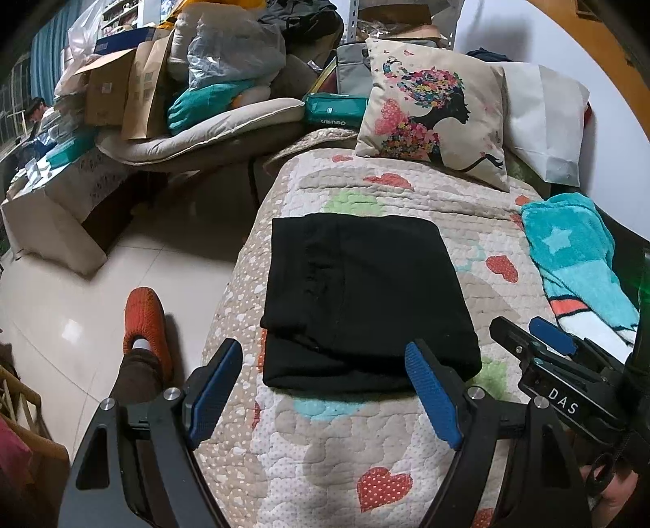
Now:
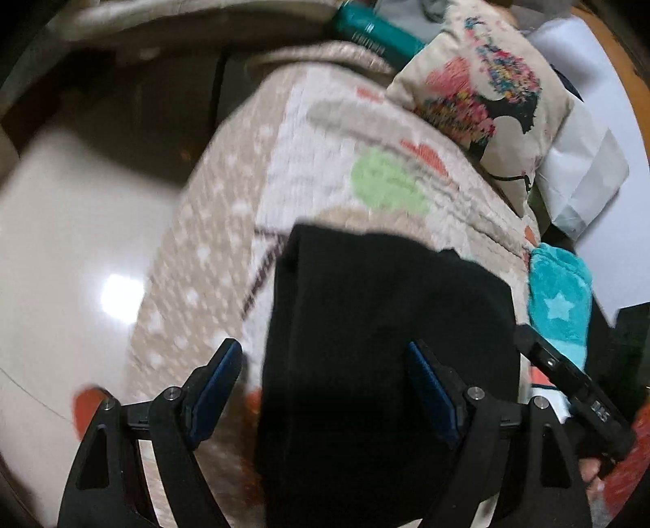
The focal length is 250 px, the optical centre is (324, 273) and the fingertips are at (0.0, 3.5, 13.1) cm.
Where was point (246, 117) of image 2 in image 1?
[268, 198]
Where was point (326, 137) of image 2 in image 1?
[310, 194]
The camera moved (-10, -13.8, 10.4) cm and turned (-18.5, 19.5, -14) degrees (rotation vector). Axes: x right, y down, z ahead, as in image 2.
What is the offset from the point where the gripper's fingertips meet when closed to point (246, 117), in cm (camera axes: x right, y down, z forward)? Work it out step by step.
In image 1: (268, 198)
Lens distortion: too large to triangulate
Depth ≈ 22.0 cm
Right of the camera ≈ -8.3 cm
Down from the camera ≈ -16.6 cm
Offset = (right, down, depth) - fingertips = (-8.3, -16.6, 22.0) - (0.0, 3.5, 13.1) = (-8.3, -20.1, 8.9) cm
Between the fingers? no
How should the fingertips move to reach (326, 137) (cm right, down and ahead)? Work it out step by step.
In image 1: (310, 194)
Lens distortion: noticeable, but triangulation still works here
Without the rotation = (310, 194) rotated by (18.5, -19.5, 14) degrees = (246, 67)
Parallax in x = 246 - 326 = -80 px
Pixels from centre = 246 - 324 = -78 px
Depth = (focal length · move right - pixels from centre · move ahead) / parallax = (250 · (-10) - (-78) · 10.4) / (-80) = (-2500 - (-811.2)) / (-80) = -1688.8 / (-80) = 21.1 cm
Right of the camera ≈ 0.2 cm
Down from the camera ≈ -12.8 cm
Offset = (right, down, depth) - fingertips = (0.2, -12.8, 21.1) - (0.0, 3.5, 13.1) = (0.2, -16.3, 8.0) cm
Between the fingers? no
